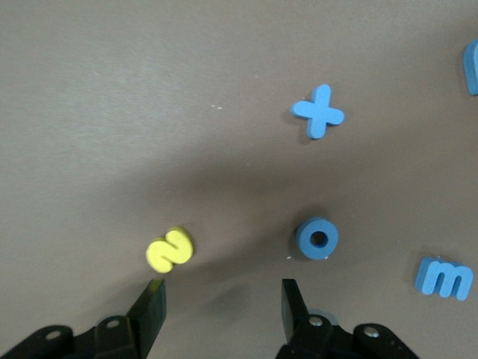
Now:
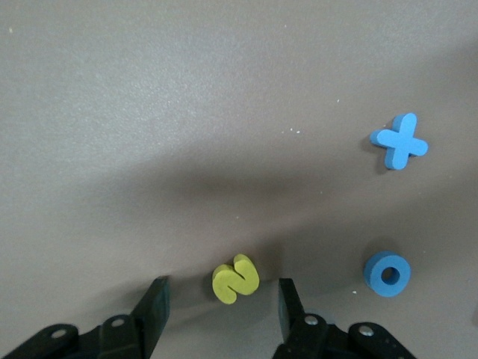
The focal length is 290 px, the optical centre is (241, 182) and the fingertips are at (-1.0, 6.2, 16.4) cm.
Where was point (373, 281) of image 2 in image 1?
[303, 245]
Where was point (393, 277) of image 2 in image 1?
[322, 241]
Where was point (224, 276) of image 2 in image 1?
[158, 247]
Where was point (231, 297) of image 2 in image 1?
[166, 266]
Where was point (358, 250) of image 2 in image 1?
[289, 217]
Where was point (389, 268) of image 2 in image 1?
[317, 233]
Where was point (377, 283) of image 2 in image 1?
[307, 247]
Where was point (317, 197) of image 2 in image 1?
[247, 171]
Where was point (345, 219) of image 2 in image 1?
[274, 189]
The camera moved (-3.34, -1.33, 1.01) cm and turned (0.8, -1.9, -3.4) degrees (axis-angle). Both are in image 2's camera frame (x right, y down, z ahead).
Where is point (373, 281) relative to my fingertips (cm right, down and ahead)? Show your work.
Same point in image 1: (303, 245)
Lens distortion: small
Without the rotation = (303, 245) rotated by (-0.8, 1.9, 3.4) degrees = (309, 254)
Parallax in x = 309 − 373 = -64 px
Pixels from centre = 309 − 241 = 68 px
Depth = (focal length × move right − pixels from centre × move ahead) / parallax = (290 × (-3.34) − 68 × 1.01) / (-64) = (-968.6 − 68.68) / (-64) = -1037.28 / (-64) = 16.2 cm
Right of the camera = (x − centre x) × depth / focal length = (373 − 241) × 16.2 / 290 = 7.4 cm
Down from the camera = (y − centre y) × depth / focal length = (281 − 182) × 16.2 / 290 = 5.5 cm
From the fingertips = (right, down, depth) − fingertips = (7.4, 5.5, 16.2) − (-1.0, 6.2, 16.4) = (8.4, -0.7, -0.2) cm
Would closing now pinch that exact spot? no
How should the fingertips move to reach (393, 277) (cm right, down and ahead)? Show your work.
Same point in image 1: (322, 241)
Lens distortion: small
Without the rotation = (322, 241) rotated by (-0.8, 1.9, 3.4) degrees = (329, 251)
Parallax in x = 329 − 393 = -64 px
Pixels from centre = 329 − 241 = 88 px
Depth = (focal length × move right − pixels from centre × move ahead) / parallax = (290 × (-3.34) − 88 × 1.01) / (-64) = (-968.6 − 88.88) / (-64) = -1057.48 / (-64) = 16.5 cm
Right of the camera = (x − centre x) × depth / focal length = (393 − 241) × 16.5 / 290 = 8.6 cm
Down from the camera = (y − centre y) × depth / focal length = (277 − 182) × 16.5 / 290 = 5.4 cm
From the fingertips = (right, down, depth) − fingertips = (8.6, 5.4, 16.5) − (-1.0, 6.2, 16.4) = (9.6, -0.8, 0.1) cm
Would closing now pinch that exact spot? no
